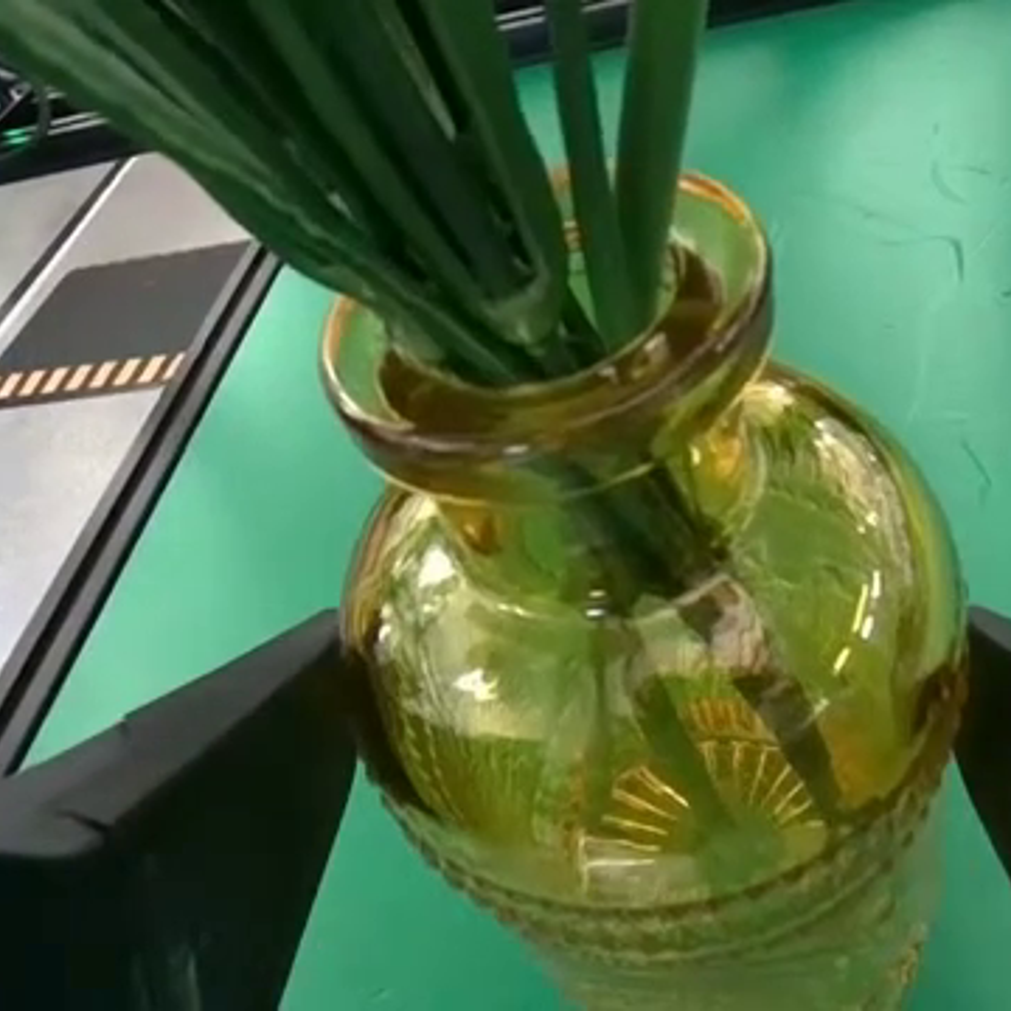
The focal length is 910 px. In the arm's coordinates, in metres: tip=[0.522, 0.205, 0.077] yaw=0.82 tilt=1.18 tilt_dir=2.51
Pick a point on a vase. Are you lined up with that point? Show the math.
Vase: pixel (655, 608)
Spot straight below the gripper: (744, 923)
Error right in the picture ≈ 0.004 m
Error up in the picture ≈ -0.015 m, after correcting for the viewing angle (in raw pixels, the point is above the landing spot)
Picture right, in the arm's axes = (cos(yaw), sin(yaw)) = (cos(0.82), sin(0.82)) = (0.682, 0.731)
Picture up, in the arm's axes = (-sin(yaw), cos(yaw)) = (-0.731, 0.682)
Move = error right × picture right + error up × picture up = 0.004 × (0.682, 0.731) + (-0.015) × (-0.731, 0.682) = (0.014, -0.007) m
New position = tip + move = (0.522, 0.205) + (0.014, -0.007) = (0.536, 0.198) m
Length of the move = √(0.014² + (-0.007)²) = 0.016 m
Lined up (within 0.02 m)? 0.016 < 0.02, so yes
